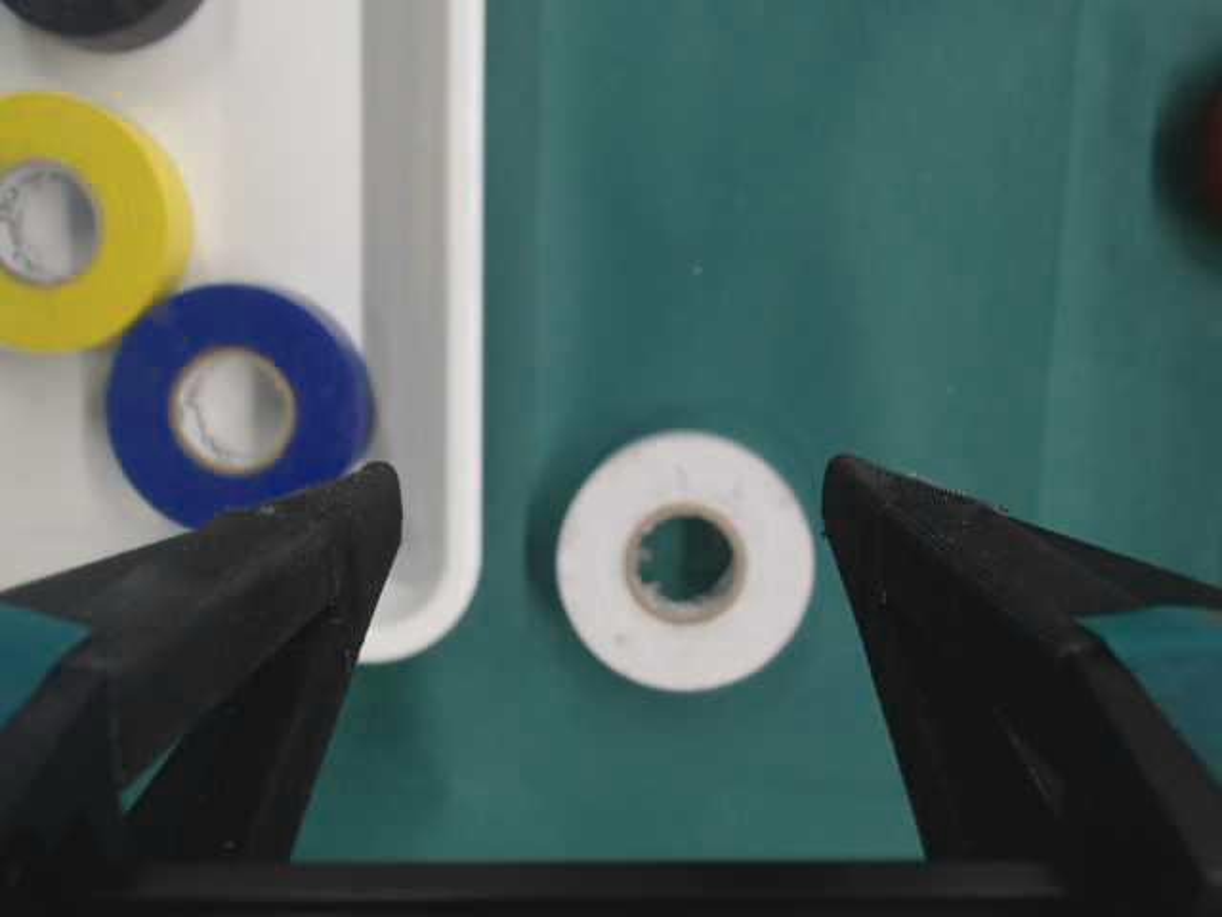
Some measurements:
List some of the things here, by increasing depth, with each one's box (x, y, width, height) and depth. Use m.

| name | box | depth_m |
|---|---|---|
| blue tape roll | [107, 285, 265, 240] | 0.353 |
| yellow tape roll | [0, 94, 193, 259] | 0.357 |
| white tape roll | [556, 432, 259, 260] | 0.360 |
| white plastic tray | [0, 0, 483, 661] | 0.364 |

